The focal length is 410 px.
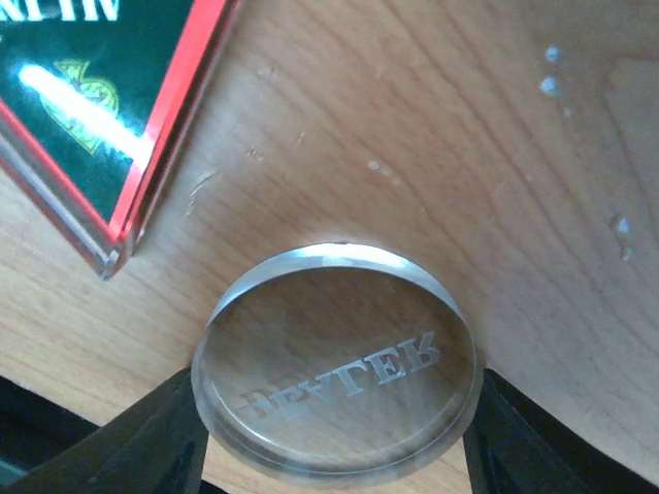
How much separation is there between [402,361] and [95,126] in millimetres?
76

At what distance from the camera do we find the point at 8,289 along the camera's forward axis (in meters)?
0.086

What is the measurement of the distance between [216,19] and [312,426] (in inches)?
3.46

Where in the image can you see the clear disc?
(335, 361)

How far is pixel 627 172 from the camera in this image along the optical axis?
7.5cm

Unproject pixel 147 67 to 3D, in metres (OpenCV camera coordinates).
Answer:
(-0.029, -0.029, 0.065)

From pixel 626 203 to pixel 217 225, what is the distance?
0.080 meters

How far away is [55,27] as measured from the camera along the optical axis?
0.063 metres

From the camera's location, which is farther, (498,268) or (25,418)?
(25,418)

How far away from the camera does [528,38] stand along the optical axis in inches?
2.60

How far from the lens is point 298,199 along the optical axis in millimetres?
78

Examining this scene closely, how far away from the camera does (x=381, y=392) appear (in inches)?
3.68

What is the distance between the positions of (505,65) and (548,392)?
2.97 inches

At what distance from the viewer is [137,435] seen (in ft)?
0.202

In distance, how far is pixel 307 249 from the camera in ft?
0.267

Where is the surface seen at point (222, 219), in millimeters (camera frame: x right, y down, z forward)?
(-21, -5, 79)

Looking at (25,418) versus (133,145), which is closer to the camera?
(133,145)

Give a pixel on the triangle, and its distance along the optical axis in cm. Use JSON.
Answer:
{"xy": [93, 103], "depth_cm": 6.7}
